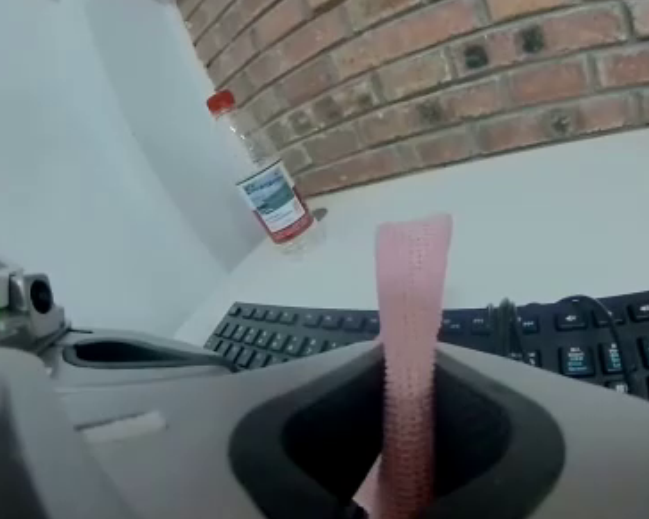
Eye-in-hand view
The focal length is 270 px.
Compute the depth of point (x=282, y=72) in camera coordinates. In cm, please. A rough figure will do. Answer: 42cm.
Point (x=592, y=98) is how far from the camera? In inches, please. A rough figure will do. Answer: 7in.
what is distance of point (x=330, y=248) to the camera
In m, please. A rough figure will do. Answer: 0.36m.
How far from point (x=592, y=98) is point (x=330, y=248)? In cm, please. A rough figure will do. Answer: 41cm.
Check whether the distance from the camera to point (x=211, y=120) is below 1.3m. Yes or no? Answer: Yes.
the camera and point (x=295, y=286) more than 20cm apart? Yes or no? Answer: Yes.
